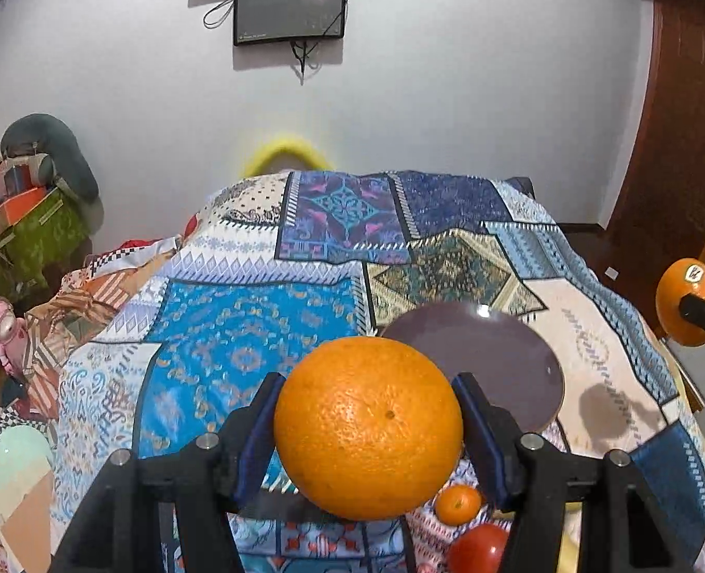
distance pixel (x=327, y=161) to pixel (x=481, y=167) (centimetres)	74.6
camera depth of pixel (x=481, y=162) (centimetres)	138.0
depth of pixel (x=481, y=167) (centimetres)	139.5
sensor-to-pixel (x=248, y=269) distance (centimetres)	41.1
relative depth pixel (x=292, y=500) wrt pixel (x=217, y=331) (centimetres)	-10.7
